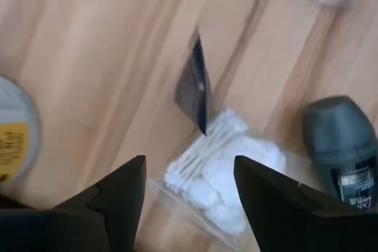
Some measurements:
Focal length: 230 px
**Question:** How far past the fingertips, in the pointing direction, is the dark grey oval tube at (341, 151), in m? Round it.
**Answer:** ~0.05 m

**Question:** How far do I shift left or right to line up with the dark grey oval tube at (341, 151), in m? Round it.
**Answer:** Right by 0.11 m

